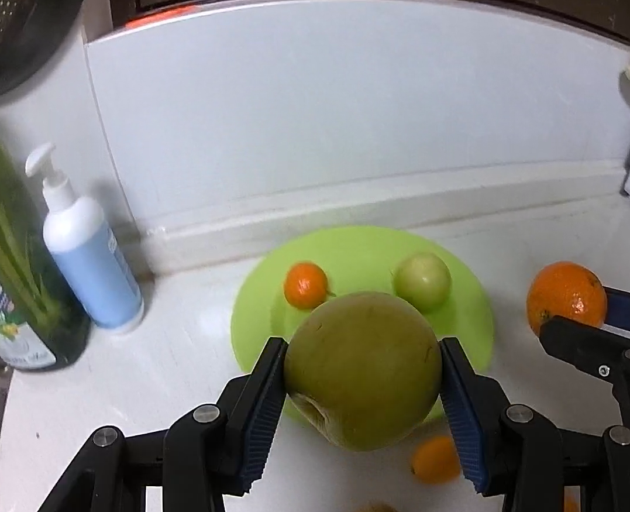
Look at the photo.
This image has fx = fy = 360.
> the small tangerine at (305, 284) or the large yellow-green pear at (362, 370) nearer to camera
the large yellow-green pear
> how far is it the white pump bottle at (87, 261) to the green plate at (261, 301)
about 6.0 in
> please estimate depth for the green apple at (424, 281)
about 11.0 in
